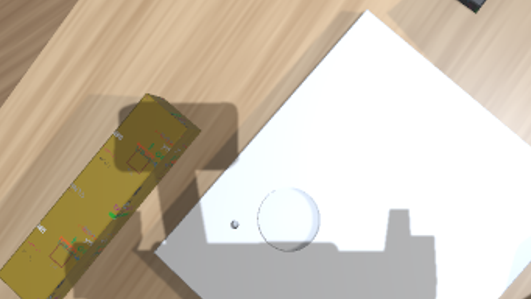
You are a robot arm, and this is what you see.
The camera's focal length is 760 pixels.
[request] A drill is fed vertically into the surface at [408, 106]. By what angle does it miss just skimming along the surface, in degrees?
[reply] 90°
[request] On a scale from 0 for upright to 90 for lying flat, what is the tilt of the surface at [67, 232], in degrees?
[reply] 90°
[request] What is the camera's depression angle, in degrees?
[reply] 81°
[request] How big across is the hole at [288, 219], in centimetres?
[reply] 3 cm
